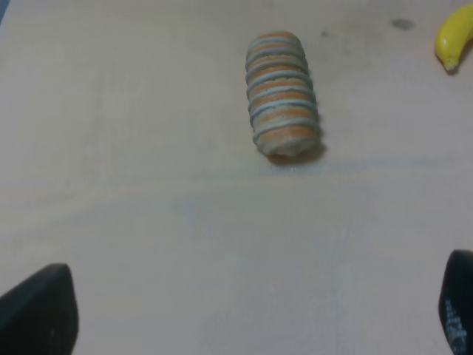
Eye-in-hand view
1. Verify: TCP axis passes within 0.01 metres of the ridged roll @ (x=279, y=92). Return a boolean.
False
